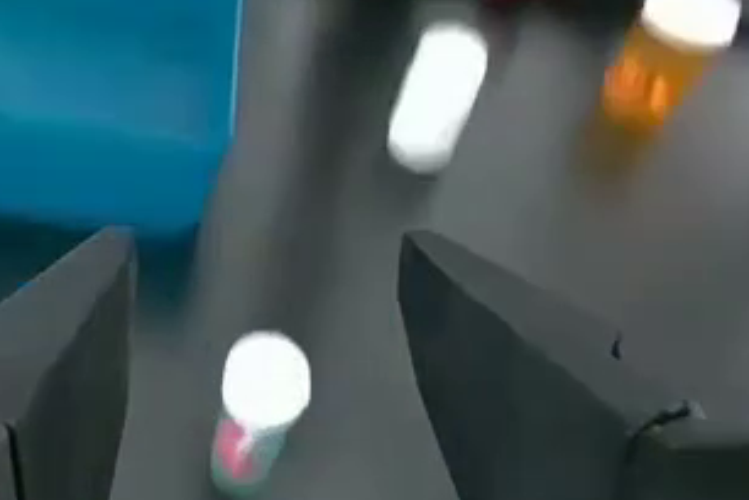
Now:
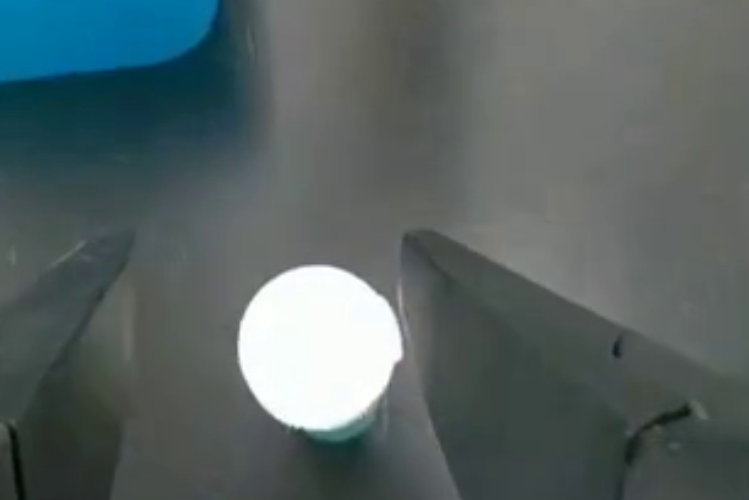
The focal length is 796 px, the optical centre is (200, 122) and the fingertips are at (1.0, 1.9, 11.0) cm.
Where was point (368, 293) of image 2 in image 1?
[300, 358]
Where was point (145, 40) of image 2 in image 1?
[155, 213]
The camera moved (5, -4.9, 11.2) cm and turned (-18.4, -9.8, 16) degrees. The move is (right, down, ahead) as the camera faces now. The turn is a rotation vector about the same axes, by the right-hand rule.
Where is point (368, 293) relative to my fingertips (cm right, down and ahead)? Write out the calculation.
Same point in image 1: (300, 358)
Lens distortion: small
Corrected for the turn = (300, 358) rotated by (18.4, 9.8, -16) degrees = (463, 47)
Parallax in y = 47 − 293 = -246 px
Pixels from centre = 47 − 122 = -75 px
Depth = (focal length × move down − pixels from centre × move ahead) / parallax = (796 × (-4.9) − (-75) × 11.2) / (-246) = (-3900.4 − (-840)) / (-246) = -3060.4 / (-246) = 12.4 cm
Right of the camera = (x − centre x) × depth / focal length = (368 − 200) × 12.4 / 796 = 2.6 cm
Down from the camera = (y − centre y) × depth / focal length = (293 − 122) × 12.4 / 796 = 2.7 cm
From the fingertips = (right, down, depth) − fingertips = (2.6, 2.7, 12.4) − (1.0, 1.9, 11.0) = (1.6, 0.8, 1.4) cm
Would the fingertips close on that exact spot? maybe
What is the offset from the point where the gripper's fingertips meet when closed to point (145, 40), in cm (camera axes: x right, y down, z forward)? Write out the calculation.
Same point in image 1: (155, 213)
Lens distortion: small
Corrected for the turn = (155, 213) rotated by (18.4, 9.8, -16) degrees = (282, -53)
Parallax in x = 282 − 145 = 137 px
Pixels from centre = 282 − 200 = 82 px
Depth = (focal length × move right − pixels from centre × move ahead) / parallax = (796 × 5 − 82 × 11.2) / 137 = (3980 − 918.4) / 137 = 3061.6 / 137 = 22.3 cm
Right of the camera = (x − centre x) × depth / focal length = (145 − 200) × 22.3 / 796 = -1.5 cm
Down from the camera = (y − centre y) × depth / focal length = (40 − 122) × 22.3 / 796 = -2.3 cm
From the fingertips = (right, down, depth) − fingertips = (-1.5, -2.3, 22.3) − (1.0, 1.9, 11.0) = (-2.5, -4.2, 11.3) cm
Would the fingertips close on that exact spot? no
